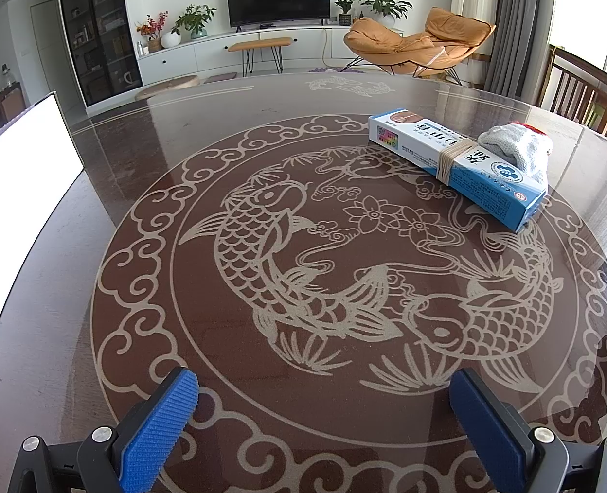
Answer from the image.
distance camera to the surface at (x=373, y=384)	11 cm
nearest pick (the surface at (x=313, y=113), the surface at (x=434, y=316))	the surface at (x=434, y=316)
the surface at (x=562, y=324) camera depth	12 cm
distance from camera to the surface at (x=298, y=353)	12 cm
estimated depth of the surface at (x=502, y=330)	12 cm
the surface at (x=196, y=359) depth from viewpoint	12 cm
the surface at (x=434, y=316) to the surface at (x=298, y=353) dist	6 cm
